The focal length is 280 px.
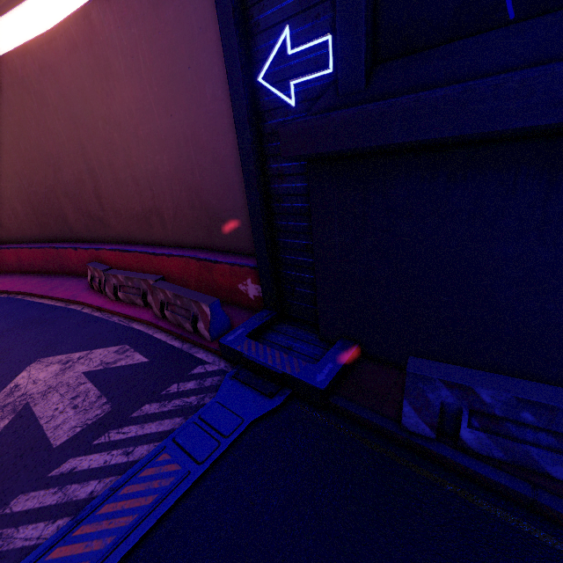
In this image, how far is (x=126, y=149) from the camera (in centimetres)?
848

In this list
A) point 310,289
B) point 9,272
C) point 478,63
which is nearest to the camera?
point 478,63

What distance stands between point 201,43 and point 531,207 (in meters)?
6.59

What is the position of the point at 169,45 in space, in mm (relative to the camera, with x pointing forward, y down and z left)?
(6301, -5287, 2510)

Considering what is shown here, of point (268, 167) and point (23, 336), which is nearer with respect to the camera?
point (268, 167)

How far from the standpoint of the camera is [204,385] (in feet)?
17.2

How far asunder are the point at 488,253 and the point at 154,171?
331 inches

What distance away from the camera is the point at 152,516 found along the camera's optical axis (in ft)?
10.7

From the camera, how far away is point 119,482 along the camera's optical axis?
369cm

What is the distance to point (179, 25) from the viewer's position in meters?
5.95

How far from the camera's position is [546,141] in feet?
8.98

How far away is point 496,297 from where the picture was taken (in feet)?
11.5

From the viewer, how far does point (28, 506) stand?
3623 millimetres

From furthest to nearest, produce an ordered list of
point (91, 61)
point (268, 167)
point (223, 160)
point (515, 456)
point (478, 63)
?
point (91, 61) → point (223, 160) → point (268, 167) → point (515, 456) → point (478, 63)

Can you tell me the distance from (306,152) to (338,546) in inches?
186

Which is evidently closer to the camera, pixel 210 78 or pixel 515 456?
pixel 515 456

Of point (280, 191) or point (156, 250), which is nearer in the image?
point (280, 191)

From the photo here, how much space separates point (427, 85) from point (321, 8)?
6.43 feet

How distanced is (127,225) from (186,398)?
7510mm

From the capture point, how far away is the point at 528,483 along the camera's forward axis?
304 centimetres

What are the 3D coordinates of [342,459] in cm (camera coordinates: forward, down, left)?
(370, 234, -80)

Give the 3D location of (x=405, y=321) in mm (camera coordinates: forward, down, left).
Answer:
(4410, 627, -1950)

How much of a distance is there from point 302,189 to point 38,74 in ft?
33.3
